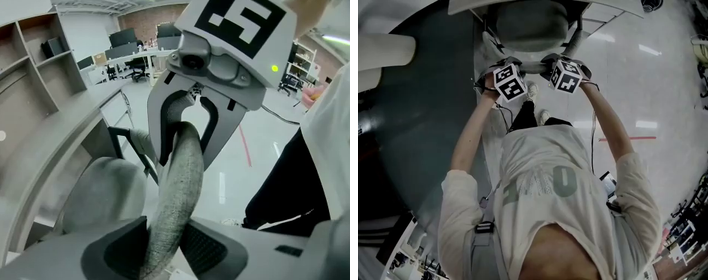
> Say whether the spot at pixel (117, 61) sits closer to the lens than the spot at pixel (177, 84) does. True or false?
False
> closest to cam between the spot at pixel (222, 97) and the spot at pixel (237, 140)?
Pretty sure it's the spot at pixel (222, 97).
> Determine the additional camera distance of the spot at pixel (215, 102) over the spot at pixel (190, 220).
The gap is 24 millimetres.
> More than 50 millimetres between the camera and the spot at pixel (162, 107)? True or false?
True
